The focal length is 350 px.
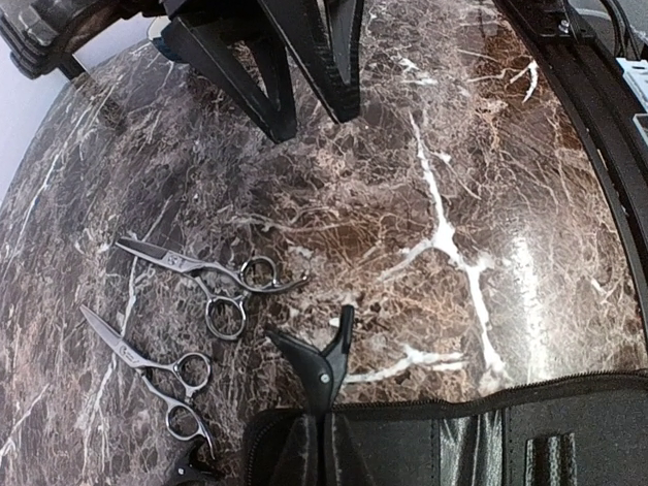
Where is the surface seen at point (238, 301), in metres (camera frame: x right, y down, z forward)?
(-0.050, 0.035, 0.204)

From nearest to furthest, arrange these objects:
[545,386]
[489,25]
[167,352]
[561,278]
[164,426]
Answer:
[545,386]
[561,278]
[164,426]
[167,352]
[489,25]

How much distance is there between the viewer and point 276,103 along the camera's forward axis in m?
0.17

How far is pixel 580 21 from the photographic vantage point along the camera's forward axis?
9.14 inches

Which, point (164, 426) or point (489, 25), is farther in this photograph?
point (489, 25)

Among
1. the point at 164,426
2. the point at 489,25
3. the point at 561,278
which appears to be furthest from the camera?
the point at 489,25

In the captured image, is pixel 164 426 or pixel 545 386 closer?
pixel 545 386

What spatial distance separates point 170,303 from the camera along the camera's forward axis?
0.22m

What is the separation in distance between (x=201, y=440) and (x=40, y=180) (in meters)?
0.41

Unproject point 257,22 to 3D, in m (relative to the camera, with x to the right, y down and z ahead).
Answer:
(-0.033, -0.112, 0.154)

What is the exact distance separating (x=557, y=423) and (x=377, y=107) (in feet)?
0.76

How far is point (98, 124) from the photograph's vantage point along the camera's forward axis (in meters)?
0.37

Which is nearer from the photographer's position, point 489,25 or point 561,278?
point 561,278

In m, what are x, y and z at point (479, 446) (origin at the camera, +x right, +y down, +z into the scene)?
(0.073, 0.094, 0.135)

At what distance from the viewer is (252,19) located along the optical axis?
0.15 m

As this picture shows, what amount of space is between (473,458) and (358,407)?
6.1 cm

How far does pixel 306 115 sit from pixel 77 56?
25.20 inches

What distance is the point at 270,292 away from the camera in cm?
20.4

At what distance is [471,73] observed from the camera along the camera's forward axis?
241mm

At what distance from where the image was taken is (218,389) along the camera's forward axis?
7.37 inches

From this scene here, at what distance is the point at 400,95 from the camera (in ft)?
0.81

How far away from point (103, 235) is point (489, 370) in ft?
1.01

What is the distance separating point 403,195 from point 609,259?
5.22 inches
